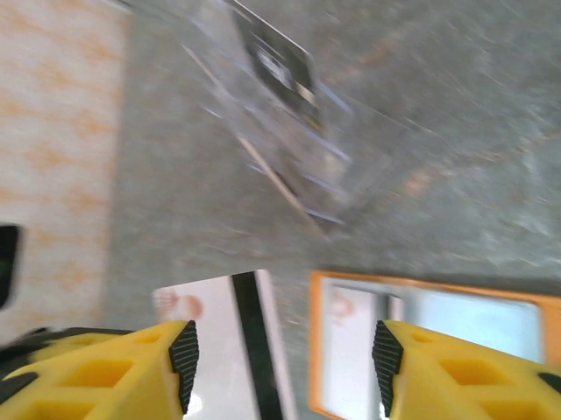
### What's the spacing between the jaw tips and the holder at (316, 350)?
[A] 58.4 centimetres
[B] 18.0 centimetres
[C] 32.4 centimetres
B

### What's the spacing between the jaw tips and the white striped card at (219, 350)?
[A] 8.2 centimetres
[B] 16.7 centimetres
A

